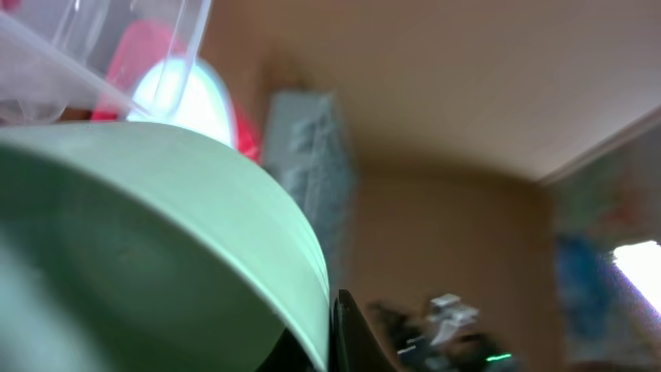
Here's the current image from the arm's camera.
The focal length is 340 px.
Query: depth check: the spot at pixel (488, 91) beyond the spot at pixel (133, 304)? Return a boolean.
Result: true
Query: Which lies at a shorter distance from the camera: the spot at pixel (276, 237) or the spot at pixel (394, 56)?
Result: the spot at pixel (276, 237)
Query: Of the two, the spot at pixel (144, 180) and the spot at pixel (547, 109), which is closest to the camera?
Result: the spot at pixel (144, 180)
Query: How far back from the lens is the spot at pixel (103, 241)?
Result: 11.1 cm
